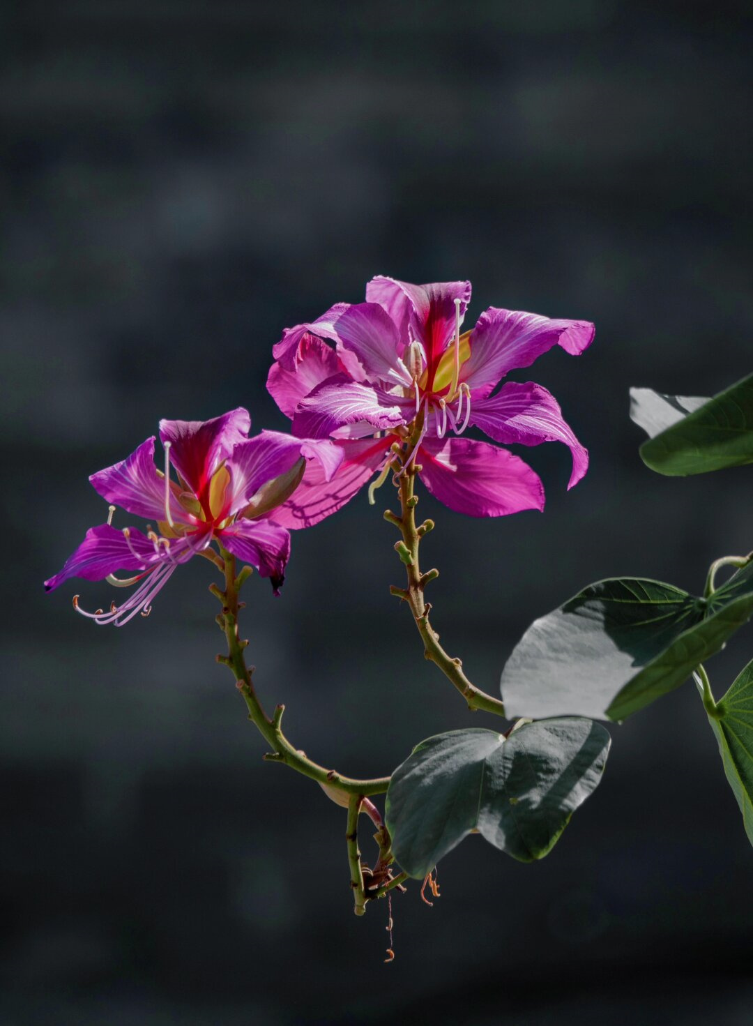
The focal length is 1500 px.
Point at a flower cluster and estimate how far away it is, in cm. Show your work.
Pixel: (341, 437)
Opposite edges: (45, 585), (591, 326)
Size in pixels = sqrt((591 - 45)^2 + (585 - 326)^2) = 604 px
Real size: about 22.2 cm
Depth = focal length * real size / size in pixels = 1500 * 22.2 / 604 = 55.1 cm
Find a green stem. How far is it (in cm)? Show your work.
Pixel: (424, 605)
Opposite edges: (409, 441), (469, 708)
Size in pixels = sqrt((469 - 409)^2 + (708 - 441)^2) = 274 px
Real size: about 9.7 cm
Depth = focal length * real size / size in pixels = 1500 * 9.7 / 274 = 53.1 cm
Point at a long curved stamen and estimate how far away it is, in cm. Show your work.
Pixel: (132, 601)
Opposite edges: (95, 621), (174, 568)
Size in pixels = sqrt((174 - 95)^2 + (621 - 568)^2) = 95 px
Real size: about 3.5 cm
Depth = focal length * real size / size in pixels = 1500 * 3.5 / 95 = 55.3 cm
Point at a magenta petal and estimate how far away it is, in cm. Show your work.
Pixel: (517, 343)
Opposite edges: (464, 363), (589, 322)
Size in pixels = sqrt((589 - 464)^2 + (363 - 322)^2) = 132 px
Real size: about 4.9 cm
Depth = focal length * real size / size in pixels = 1500 * 4.9 / 132 = 55.7 cm
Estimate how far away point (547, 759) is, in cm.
51.1
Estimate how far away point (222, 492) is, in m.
0.535
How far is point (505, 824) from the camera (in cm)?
49.8
